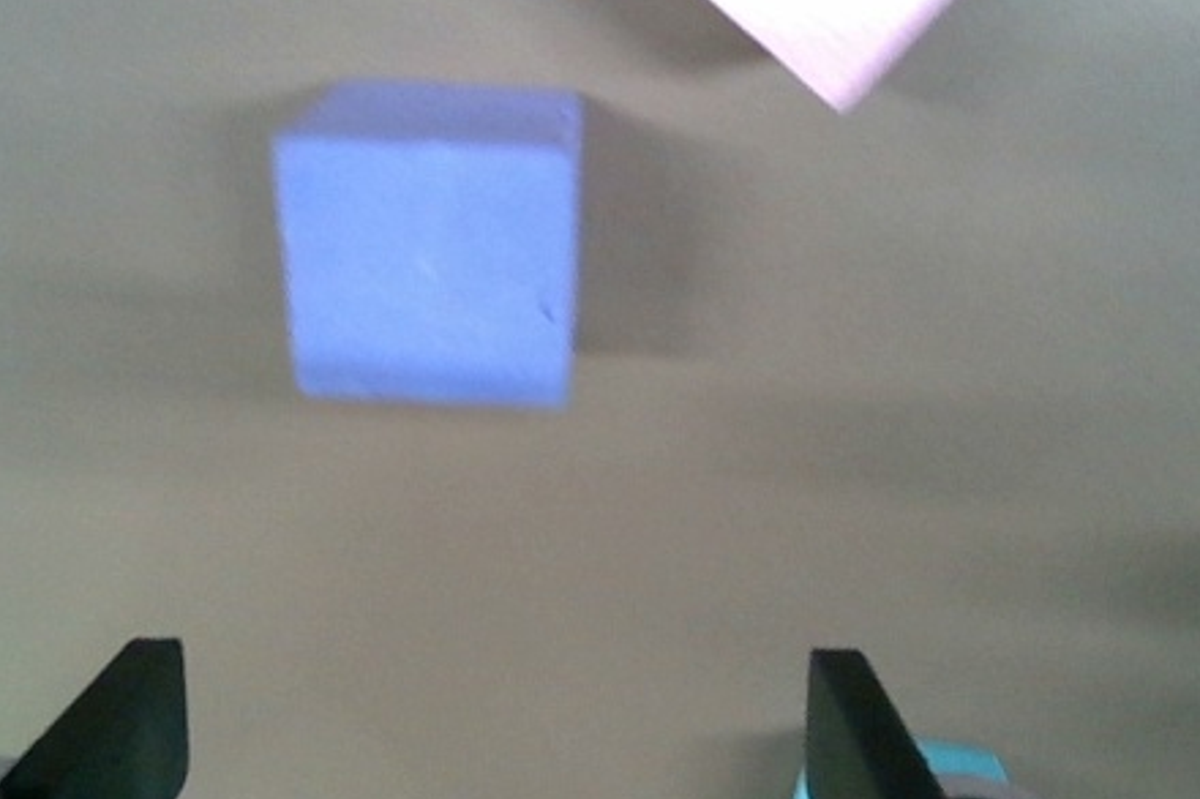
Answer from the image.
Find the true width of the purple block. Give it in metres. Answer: Approximately 0.062 meters.
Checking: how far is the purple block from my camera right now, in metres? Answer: 0.219 meters.
